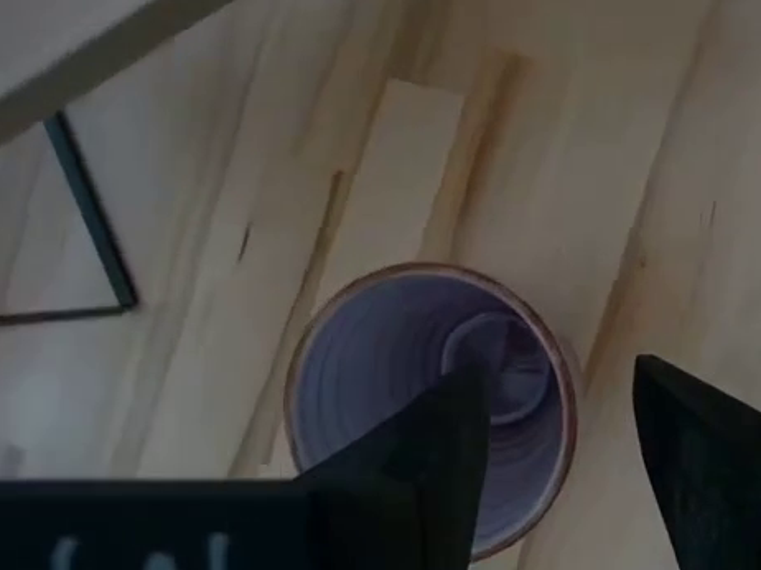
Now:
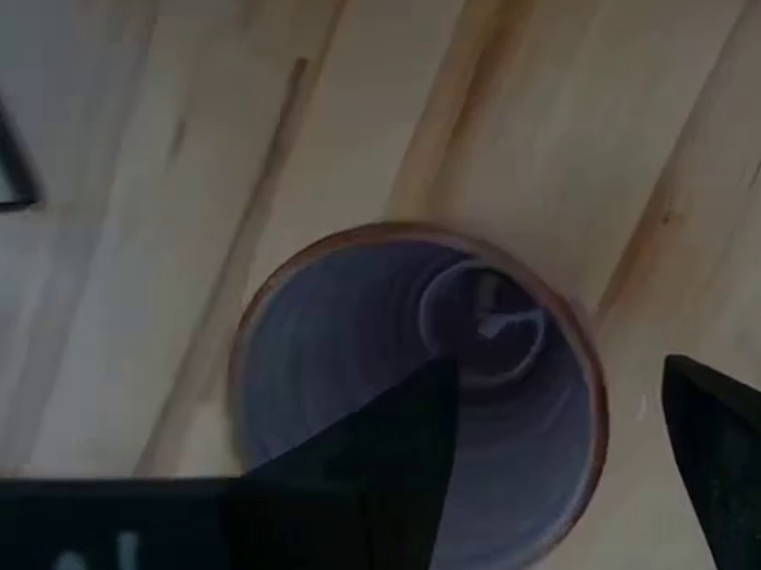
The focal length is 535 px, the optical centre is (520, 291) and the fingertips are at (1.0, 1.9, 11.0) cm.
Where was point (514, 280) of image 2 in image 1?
[517, 325]
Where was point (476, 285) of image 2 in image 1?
[490, 336]
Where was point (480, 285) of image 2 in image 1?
[493, 336]
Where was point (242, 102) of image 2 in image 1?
[295, 209]
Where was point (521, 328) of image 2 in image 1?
[527, 372]
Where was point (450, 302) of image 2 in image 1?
[468, 349]
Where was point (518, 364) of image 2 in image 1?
[524, 407]
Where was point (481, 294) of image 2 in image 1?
[494, 343]
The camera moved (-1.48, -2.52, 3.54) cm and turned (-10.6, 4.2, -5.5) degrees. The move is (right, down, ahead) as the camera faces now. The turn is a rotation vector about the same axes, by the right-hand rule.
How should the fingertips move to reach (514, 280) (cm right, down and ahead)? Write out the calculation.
Match in image 1: (517, 325)
Lens distortion: small
With the camera's turn undone = (517, 325) rotated by (10.6, -4.2, 5.5) degrees = (479, 223)
Parallax in y = 223 − 280 = -57 px
Pixels from centre = 223 − 291 = -68 px
Depth = (focal length × move down − pixels from centre × move ahead) ÷ parallax = (535 × (-2.52) − (-68) × 3.54) ÷ (-57) = (-1348.2 − (-240.72)) ÷ (-57) = -1107.48 ÷ (-57) = 19.4 cm
Right of the camera = (x − centre x) × depth ÷ focal length = (514 − 520) × 19.4 ÷ 535 = -0.2 cm
Down from the camera = (y − centre y) × depth ÷ focal length = (280 − 291) × 19.4 ÷ 535 = -0.4 cm
Offset = (right, down, depth) − fingertips = (-0.2, -0.4, 19.4) − (1.0, 1.9, 11.0) = (-1.2, -2.3, 8.4) cm
Between the fingers? no
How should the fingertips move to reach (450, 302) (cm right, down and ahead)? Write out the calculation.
Match in image 1: (468, 349)
Lens distortion: small
With the camera's turn undone = (468, 349) rotated by (10.6, -4.2, 5.5) degrees = (428, 243)
Parallax in y = 243 − 302 = -59 px
Pixels from centre = 243 − 291 = -48 px
Depth = (focal length × move down − pixels from centre × move ahead) ÷ parallax = (535 × (-2.52) − (-48) × 3.54) ÷ (-59) = (-1348.2 − (-169.92)) ÷ (-59) = -1178.28 ÷ (-59) = 20.0 cm
Right of the camera = (x − centre x) × depth ÷ focal length = (450 − 520) × 20.0 ÷ 535 = -2.6 cm
Down from the camera = (y − centre y) × depth ÷ focal length = (302 − 291) × 20.0 ÷ 535 = 0.4 cm
Offset = (right, down, depth) − fingertips = (-2.6, 0.4, 20.0) − (1.0, 1.9, 11.0) = (-3.6, -1.5, 9.0) cm
Between the fingers? no
